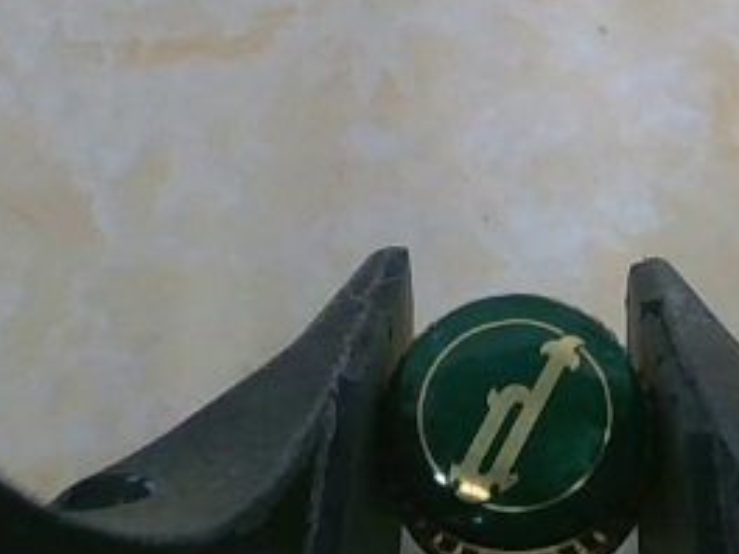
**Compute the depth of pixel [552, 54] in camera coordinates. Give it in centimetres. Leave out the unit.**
34.1

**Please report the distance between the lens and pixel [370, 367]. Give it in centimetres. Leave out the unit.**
10.5

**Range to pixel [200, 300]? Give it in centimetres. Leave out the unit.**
32.1

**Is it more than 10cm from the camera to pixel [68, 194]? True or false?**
True

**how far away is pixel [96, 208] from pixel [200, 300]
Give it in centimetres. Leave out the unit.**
4.6

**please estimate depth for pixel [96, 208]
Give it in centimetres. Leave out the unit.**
33.7

